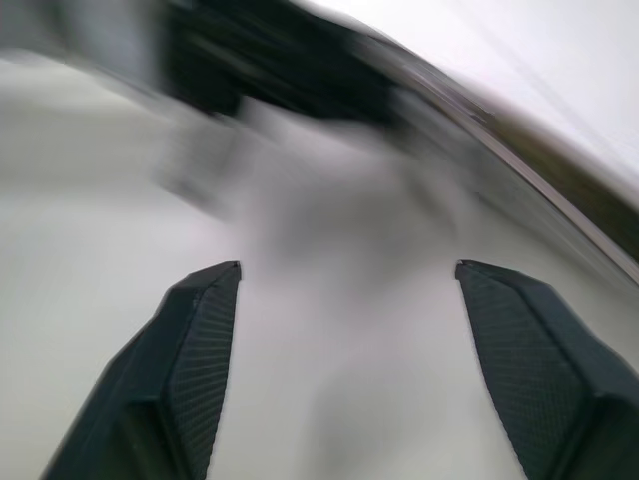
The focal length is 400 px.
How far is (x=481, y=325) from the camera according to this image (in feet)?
0.290

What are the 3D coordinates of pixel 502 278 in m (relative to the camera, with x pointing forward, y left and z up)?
(0.081, -0.039, -0.008)

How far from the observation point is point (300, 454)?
0.407 feet

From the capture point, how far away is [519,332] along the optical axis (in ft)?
0.235

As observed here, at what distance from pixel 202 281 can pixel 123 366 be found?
0.024 meters

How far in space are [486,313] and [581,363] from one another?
27mm

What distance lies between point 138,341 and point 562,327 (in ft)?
0.232

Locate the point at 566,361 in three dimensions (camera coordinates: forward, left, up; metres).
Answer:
(0.060, -0.039, -0.019)

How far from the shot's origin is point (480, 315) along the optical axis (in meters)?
0.089

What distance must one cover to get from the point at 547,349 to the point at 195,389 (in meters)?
0.059

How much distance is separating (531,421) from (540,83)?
0.263 m

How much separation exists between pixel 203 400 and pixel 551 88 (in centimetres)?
29.1

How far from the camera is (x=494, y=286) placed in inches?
3.25

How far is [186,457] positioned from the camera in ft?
0.206

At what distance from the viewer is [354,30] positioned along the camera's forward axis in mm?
130

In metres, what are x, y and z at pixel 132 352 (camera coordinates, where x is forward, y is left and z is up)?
(0.063, 0.029, -0.018)

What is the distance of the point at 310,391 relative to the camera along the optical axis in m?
0.134

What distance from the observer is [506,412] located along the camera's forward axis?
0.075m
